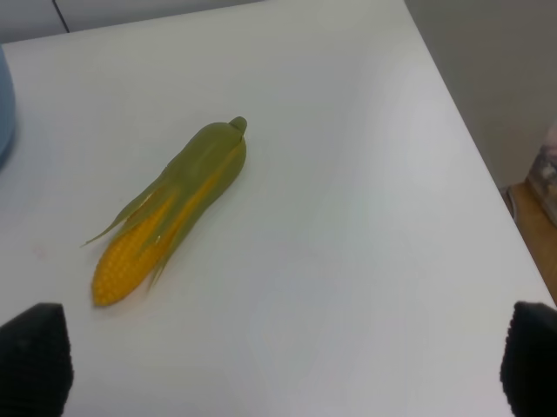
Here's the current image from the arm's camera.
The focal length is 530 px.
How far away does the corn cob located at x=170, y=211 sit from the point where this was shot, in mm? 406
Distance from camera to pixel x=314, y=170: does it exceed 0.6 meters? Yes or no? no
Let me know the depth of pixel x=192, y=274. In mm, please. 414
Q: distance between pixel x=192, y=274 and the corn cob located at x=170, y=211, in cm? 5.3
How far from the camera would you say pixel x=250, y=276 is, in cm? 40.9
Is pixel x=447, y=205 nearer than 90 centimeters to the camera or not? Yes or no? yes
